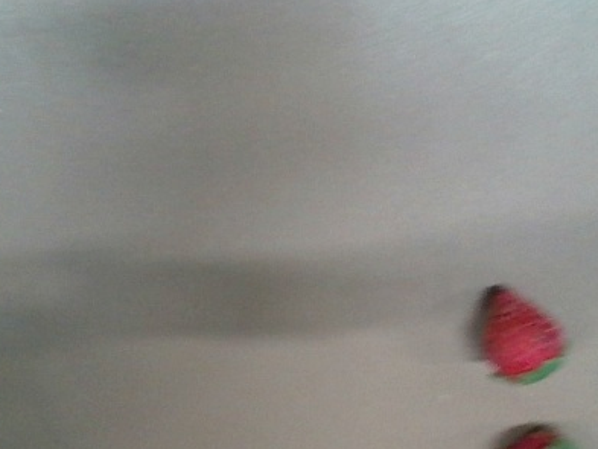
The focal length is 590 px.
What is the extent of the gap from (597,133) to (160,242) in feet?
0.57

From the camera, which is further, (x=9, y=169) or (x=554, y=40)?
(x=9, y=169)

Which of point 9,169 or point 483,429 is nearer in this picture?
point 9,169

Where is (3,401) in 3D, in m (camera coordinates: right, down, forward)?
(-0.150, 0.090, 0.287)

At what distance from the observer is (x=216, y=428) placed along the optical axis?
0.28 meters

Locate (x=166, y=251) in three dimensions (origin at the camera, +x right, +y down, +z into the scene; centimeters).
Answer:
(-5.7, 1.2, 24.9)

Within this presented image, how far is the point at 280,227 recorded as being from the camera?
0.24 meters

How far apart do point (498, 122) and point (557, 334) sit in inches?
3.40

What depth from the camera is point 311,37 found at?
0.696 ft

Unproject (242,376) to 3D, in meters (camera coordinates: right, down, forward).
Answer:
(-0.026, 0.071, 0.271)

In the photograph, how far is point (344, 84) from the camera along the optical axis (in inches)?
8.57

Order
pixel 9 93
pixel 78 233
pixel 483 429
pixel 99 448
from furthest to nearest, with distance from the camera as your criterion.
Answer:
pixel 99 448 → pixel 483 429 → pixel 78 233 → pixel 9 93

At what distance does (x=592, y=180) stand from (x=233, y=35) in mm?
143

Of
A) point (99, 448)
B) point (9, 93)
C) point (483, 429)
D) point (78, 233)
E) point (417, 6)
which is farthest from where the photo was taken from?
point (99, 448)

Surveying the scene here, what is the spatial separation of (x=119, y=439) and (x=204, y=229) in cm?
13.0

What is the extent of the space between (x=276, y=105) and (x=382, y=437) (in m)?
0.17

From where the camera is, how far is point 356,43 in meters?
0.21

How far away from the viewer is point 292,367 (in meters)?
0.27

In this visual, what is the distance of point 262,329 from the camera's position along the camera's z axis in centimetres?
26.0

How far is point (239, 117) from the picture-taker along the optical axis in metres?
0.23

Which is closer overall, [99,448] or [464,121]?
[464,121]

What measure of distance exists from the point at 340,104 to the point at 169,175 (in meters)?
0.07

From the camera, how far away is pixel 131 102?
0.23 m
